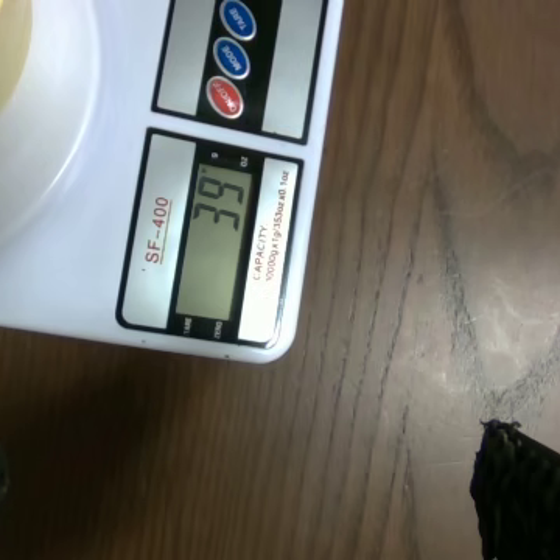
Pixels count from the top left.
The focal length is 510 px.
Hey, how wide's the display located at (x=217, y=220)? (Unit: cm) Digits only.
1.9
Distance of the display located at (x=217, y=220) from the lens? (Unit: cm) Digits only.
17.5
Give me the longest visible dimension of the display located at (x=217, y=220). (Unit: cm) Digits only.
5.1
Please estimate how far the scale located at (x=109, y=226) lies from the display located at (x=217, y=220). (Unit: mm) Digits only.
36
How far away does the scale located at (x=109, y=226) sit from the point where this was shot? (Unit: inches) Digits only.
6.6
